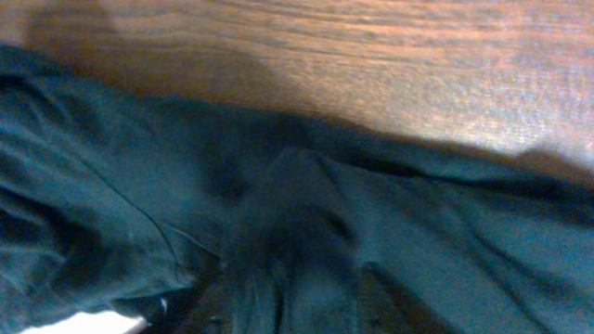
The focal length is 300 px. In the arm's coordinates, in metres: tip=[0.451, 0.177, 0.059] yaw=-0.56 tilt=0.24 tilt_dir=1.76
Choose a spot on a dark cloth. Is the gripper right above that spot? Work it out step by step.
Dark cloth: at (158, 186)
Spot straight below the gripper: (311, 216)
Error right in the image ~ -0.072 m
Error up in the image ~ 0.011 m
Image right, in the arm's axes = (cos(yaw), sin(yaw)) = (cos(-0.56), sin(-0.56)) = (0.847, -0.531)
Image up, in the arm's axes = (-sin(yaw), cos(yaw)) = (0.531, 0.847)
Move = error right * image right + error up * image up = -0.072 * (0.847, -0.531) + 0.011 * (0.531, 0.847) = (-0.055, 0.048) m
New position = tip + move = (0.451, 0.177) + (-0.055, 0.048) = (0.396, 0.225) m
Length of the move = sqrt((-0.055)**2 + 0.048**2) = 0.073 m
Lined up (within 0.02 m)? 0.073 >= 0.02, so no
